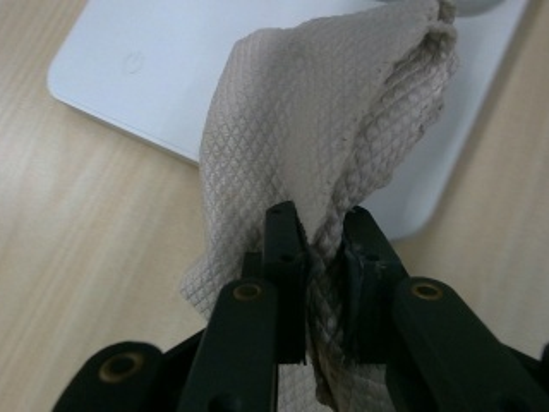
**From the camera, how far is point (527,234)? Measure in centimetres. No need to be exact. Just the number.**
11

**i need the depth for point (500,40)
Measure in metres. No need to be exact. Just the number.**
0.11

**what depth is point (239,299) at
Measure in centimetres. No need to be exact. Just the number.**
6

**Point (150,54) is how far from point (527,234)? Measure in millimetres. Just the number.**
150

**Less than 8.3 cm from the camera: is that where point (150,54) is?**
no

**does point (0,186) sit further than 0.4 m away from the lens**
no

